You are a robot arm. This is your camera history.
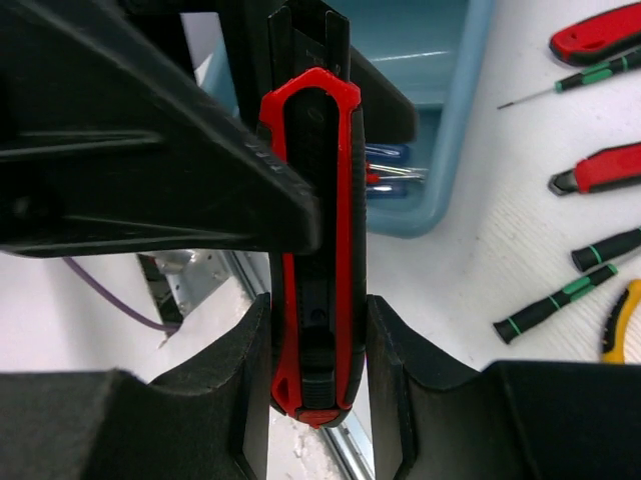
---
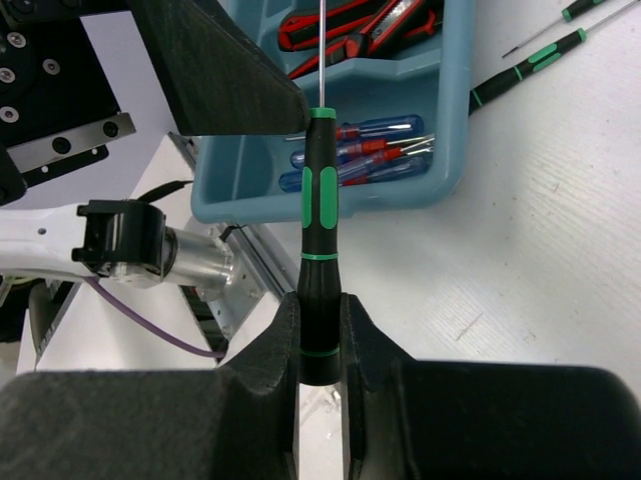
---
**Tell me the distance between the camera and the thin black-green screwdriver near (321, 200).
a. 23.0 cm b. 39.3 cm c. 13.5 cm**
c

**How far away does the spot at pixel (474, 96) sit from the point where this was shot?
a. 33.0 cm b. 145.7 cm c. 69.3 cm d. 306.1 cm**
a

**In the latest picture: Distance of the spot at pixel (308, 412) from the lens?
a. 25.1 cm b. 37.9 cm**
b

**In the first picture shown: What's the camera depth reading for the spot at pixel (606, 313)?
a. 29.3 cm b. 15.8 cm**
a

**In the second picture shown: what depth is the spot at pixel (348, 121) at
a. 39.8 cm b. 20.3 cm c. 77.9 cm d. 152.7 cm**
a

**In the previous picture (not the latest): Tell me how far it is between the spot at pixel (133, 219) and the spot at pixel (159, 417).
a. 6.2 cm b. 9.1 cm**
a

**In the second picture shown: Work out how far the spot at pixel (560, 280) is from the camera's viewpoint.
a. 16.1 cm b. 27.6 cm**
b

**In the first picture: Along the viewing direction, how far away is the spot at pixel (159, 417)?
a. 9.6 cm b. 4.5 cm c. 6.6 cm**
b

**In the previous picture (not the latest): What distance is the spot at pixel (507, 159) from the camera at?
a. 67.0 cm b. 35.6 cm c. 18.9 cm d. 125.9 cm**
b

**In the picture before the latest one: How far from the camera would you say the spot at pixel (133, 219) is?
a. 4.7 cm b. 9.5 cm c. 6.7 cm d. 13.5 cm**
b

